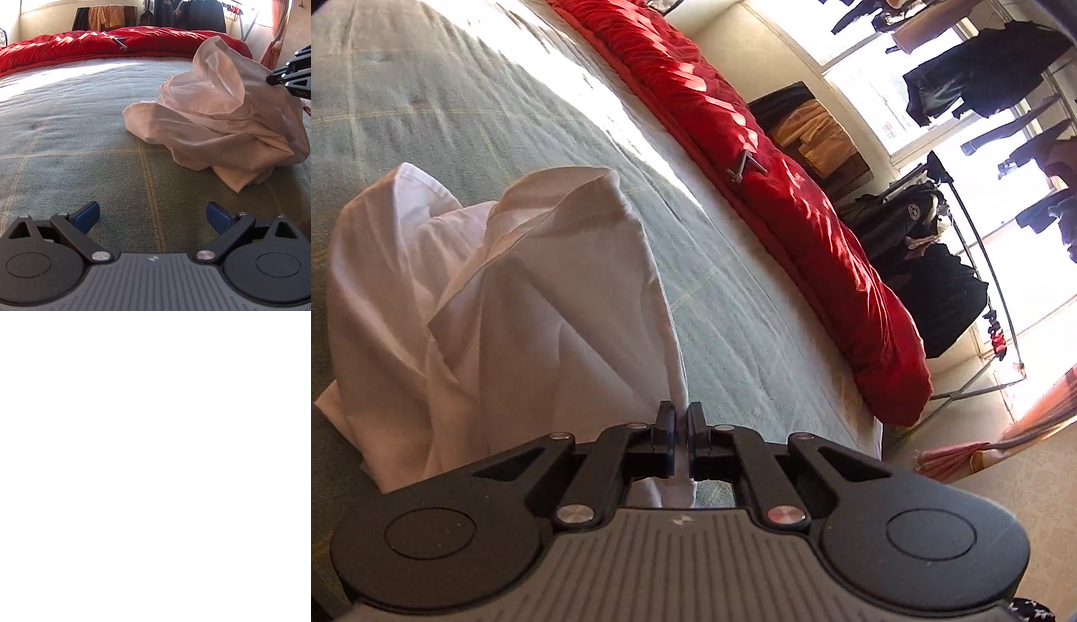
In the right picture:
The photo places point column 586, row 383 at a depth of 13.7 centimeters.
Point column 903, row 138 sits 180.1 centimeters from the camera.
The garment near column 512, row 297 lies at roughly 12.8 centimeters from the camera.
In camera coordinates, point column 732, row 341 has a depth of 45.4 centimeters.
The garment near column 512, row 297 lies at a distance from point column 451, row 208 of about 17.4 centimeters.
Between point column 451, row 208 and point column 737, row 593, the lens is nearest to point column 737, row 593.
